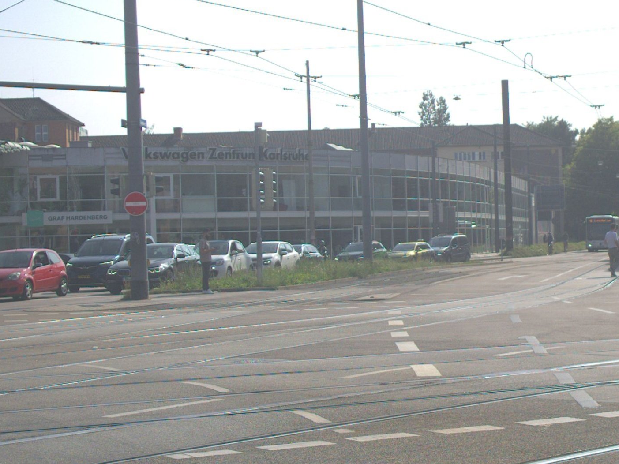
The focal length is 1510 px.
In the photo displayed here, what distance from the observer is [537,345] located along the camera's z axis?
64.9ft

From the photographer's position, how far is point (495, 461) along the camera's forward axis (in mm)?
9648

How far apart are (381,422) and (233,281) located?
32.9 metres

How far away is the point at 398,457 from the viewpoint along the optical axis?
32.8 ft

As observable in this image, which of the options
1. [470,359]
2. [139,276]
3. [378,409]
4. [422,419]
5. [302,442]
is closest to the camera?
[302,442]

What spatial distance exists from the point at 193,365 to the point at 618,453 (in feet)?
28.9

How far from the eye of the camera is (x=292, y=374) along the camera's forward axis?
1653 centimetres

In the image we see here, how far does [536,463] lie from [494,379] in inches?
230

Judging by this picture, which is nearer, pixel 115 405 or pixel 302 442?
pixel 302 442

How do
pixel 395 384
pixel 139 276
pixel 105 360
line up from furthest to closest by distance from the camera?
pixel 139 276 > pixel 105 360 > pixel 395 384

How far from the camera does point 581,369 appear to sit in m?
16.1

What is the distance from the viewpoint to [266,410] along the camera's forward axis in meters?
13.1

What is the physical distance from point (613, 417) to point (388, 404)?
225 cm

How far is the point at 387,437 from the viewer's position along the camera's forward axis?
11.1 metres

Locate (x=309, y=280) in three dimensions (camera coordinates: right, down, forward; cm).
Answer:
(0, 147, 4585)

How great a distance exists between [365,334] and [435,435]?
1196 cm

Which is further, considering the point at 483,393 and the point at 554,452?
the point at 483,393

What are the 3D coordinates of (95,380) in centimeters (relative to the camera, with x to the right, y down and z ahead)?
(-230, 159, 1634)

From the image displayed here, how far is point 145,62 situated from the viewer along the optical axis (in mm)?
38397

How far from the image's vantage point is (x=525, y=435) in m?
11.1

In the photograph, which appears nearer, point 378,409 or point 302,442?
point 302,442

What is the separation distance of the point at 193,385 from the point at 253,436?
13.8 feet

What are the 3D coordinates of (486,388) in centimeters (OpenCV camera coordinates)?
(168, 148, 1428)
